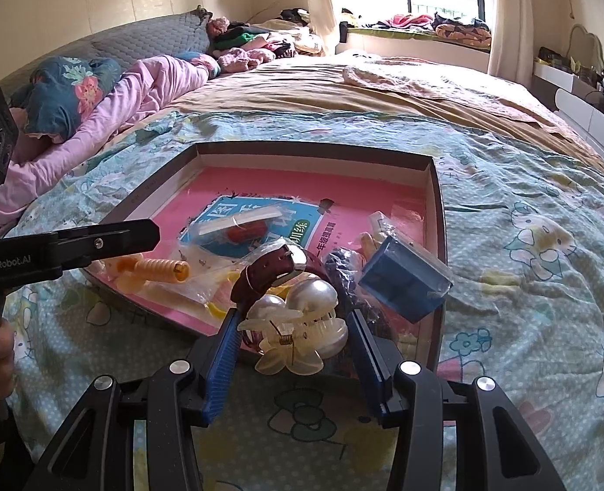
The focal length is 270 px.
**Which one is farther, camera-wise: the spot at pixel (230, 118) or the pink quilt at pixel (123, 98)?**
The pink quilt at pixel (123, 98) is further.

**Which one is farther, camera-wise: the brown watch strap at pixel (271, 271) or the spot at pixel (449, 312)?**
The spot at pixel (449, 312) is further.

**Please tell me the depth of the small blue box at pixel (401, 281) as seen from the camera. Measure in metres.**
0.124 m, roughly.

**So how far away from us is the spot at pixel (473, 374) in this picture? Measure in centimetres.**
I'd estimate 12.4 cm.

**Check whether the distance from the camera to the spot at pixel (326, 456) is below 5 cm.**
No.

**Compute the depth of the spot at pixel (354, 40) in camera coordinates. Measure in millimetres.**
Close to 2062 mm.

